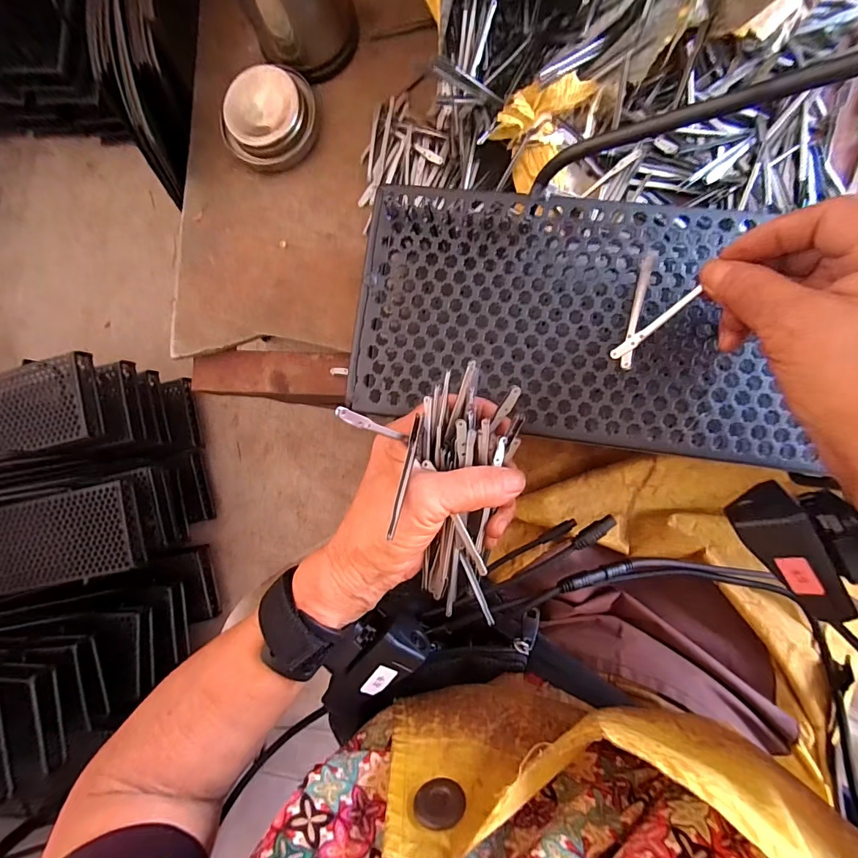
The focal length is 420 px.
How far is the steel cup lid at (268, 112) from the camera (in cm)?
34.5
